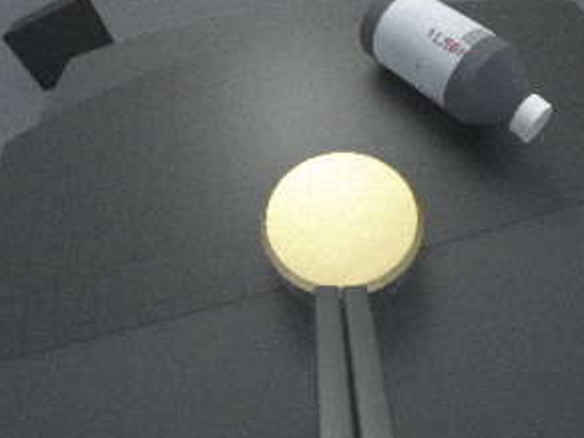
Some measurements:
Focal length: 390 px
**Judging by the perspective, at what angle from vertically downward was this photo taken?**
~30°.

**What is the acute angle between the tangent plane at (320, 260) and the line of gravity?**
~90°.

